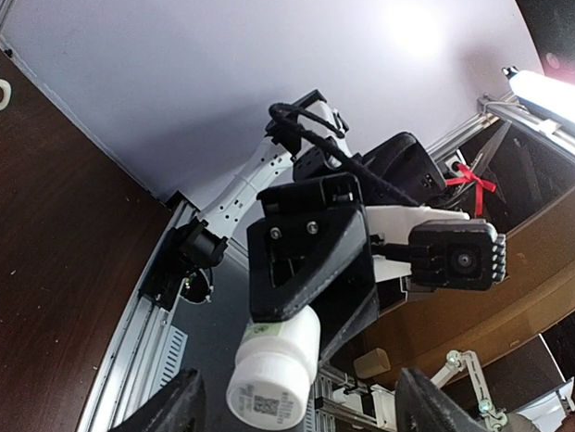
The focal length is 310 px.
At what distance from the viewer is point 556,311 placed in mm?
1931

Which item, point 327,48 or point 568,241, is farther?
point 568,241

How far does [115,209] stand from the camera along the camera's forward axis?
0.564m

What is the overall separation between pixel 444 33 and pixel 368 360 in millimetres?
2510

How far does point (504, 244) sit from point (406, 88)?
0.561 m

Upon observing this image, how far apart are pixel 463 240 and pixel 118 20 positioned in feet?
2.409

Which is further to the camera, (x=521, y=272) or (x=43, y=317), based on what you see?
(x=521, y=272)

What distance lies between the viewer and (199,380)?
8.6cm

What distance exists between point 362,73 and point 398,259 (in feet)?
1.726

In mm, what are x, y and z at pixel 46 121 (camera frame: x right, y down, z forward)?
(-515, -203, 511)

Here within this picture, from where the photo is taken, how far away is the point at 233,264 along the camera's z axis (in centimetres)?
77.8

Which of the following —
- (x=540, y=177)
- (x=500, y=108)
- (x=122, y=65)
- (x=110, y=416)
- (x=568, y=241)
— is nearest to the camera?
(x=110, y=416)

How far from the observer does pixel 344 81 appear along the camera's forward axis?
59.5 centimetres

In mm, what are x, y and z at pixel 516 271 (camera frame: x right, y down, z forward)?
(1935, 456, 2121)

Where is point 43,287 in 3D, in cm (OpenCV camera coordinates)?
(-36.5, 10.3, 35.8)

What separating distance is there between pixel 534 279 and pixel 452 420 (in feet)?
9.147

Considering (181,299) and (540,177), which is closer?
(181,299)

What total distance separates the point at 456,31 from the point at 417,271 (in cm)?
62.1

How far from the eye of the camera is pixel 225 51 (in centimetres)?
56.7

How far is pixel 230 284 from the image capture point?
28.33 inches

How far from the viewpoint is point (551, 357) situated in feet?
7.841

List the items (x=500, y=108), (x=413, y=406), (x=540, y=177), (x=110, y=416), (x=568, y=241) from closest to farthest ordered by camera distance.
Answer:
1. (x=413, y=406)
2. (x=110, y=416)
3. (x=500, y=108)
4. (x=568, y=241)
5. (x=540, y=177)

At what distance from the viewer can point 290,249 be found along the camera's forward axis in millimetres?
165
